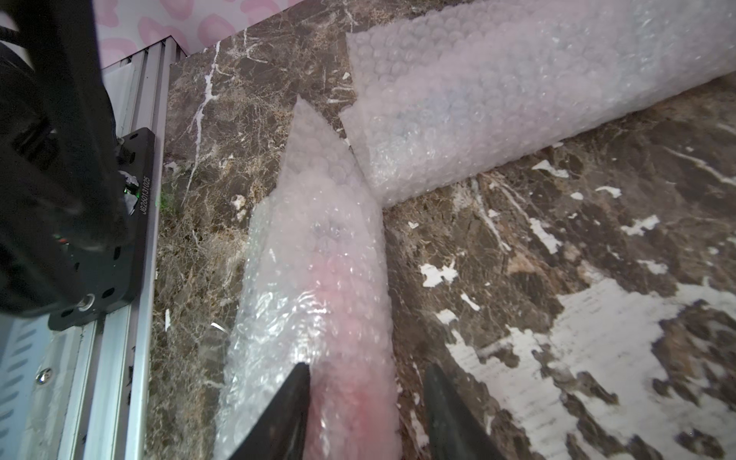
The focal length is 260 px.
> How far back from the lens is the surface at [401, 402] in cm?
about 13.7 centimetres
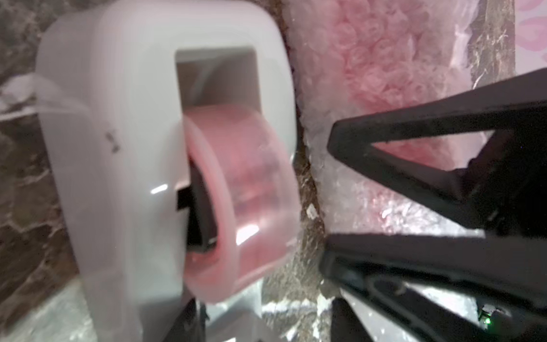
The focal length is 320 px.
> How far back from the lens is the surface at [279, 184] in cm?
about 7.5 centimetres
